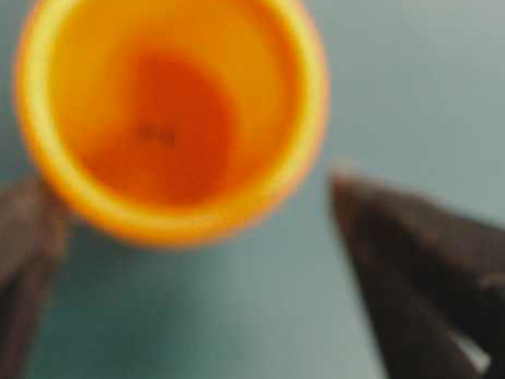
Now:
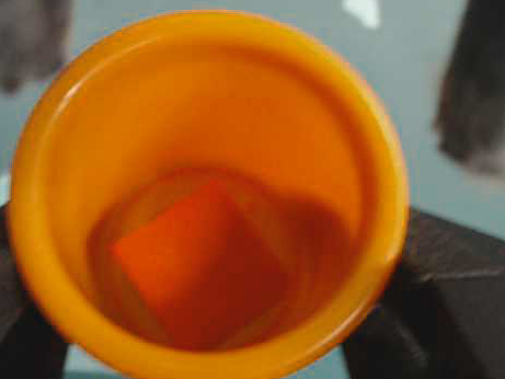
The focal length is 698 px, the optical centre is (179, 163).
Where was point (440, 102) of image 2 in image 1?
out of view
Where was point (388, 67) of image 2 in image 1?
out of view
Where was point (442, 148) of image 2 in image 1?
out of view
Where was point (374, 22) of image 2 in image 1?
out of view
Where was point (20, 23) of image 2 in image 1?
out of view
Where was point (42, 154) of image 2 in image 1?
moved
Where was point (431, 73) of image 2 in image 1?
out of view
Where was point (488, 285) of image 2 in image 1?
on the gripper
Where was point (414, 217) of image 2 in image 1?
on the gripper
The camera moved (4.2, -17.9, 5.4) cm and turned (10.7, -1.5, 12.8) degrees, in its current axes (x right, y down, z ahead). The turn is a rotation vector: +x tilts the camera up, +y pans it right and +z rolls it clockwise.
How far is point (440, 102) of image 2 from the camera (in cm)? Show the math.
Match in image 1: out of view, so can't triangulate
Depth ≈ 23.8 cm
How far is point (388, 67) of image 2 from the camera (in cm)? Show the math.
Match in image 1: out of view, so can't triangulate
Depth ≈ 24.2 cm
